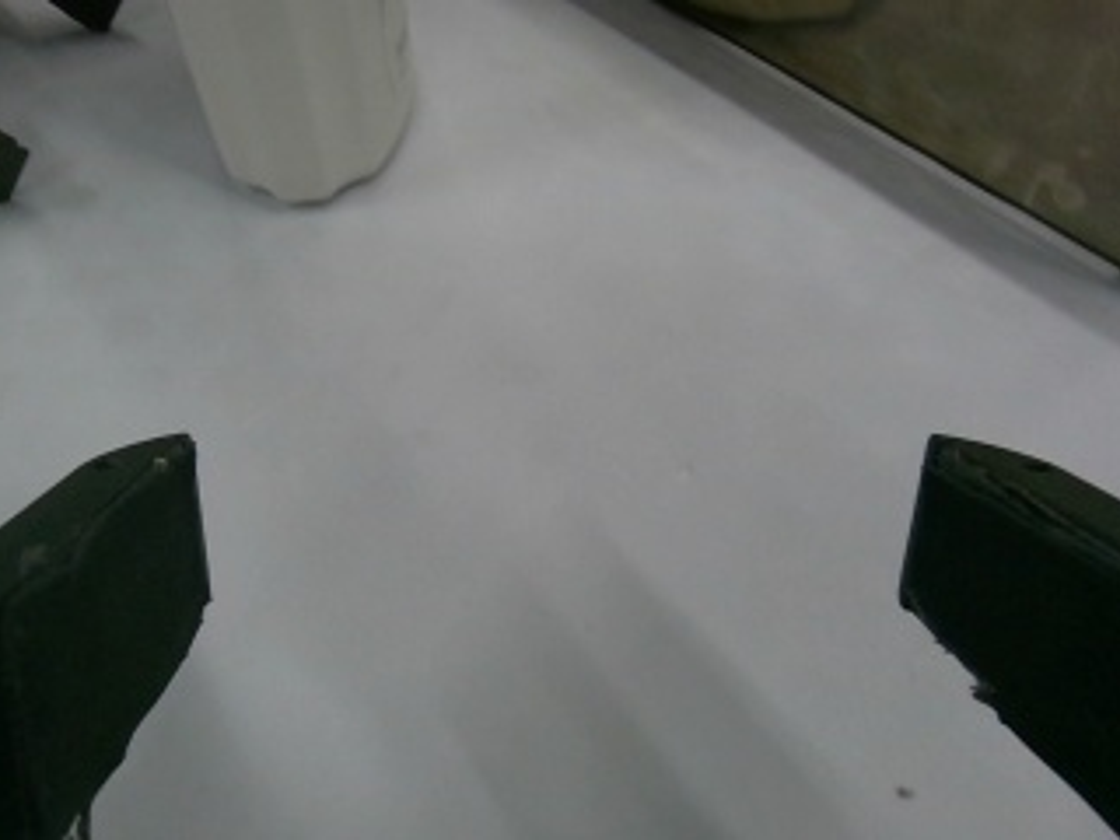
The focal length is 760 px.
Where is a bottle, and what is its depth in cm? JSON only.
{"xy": [299, 61], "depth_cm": 17.0}
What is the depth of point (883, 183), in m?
0.200
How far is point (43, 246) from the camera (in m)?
0.196
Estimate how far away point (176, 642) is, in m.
0.079
